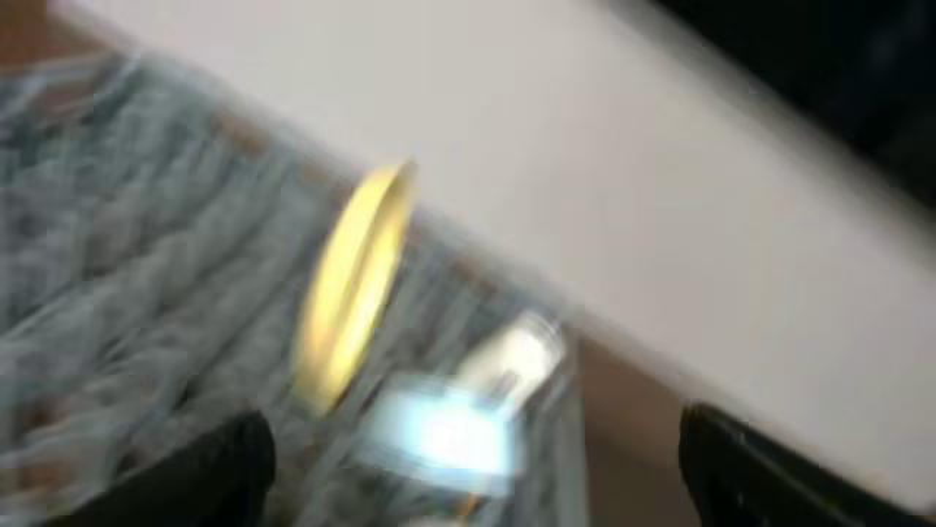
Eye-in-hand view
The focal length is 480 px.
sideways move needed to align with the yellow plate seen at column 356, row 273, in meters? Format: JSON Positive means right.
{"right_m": -0.065}
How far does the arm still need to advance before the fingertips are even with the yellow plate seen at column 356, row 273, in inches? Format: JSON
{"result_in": 6.8}
